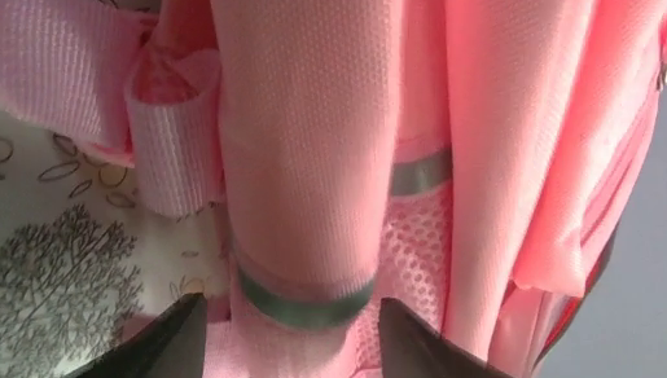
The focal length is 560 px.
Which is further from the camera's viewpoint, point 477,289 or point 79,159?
point 477,289

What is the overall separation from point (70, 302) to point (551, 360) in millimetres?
776

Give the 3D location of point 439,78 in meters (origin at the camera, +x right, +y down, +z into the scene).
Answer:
(0.025, -0.026, 0.135)

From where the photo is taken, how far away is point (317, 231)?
4.50 inches

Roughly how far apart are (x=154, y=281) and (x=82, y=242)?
3.0 centimetres

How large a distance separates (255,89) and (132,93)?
24 mm

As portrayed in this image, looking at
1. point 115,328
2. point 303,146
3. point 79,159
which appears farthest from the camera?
point 115,328

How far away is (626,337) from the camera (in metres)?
0.71

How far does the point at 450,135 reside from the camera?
0.14m

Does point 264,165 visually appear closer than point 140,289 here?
Yes

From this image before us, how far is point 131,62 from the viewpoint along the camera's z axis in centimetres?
10.8

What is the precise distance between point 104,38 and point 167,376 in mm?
64

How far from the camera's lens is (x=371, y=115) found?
104 mm

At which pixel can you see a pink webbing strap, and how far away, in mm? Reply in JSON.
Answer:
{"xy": [48, 49], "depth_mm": 98}

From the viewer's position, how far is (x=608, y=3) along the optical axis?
0.14m

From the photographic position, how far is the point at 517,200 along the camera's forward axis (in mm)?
146

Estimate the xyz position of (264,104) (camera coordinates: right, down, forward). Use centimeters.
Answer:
(-1.3, -1.5, 10.1)

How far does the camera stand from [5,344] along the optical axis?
4.71 inches
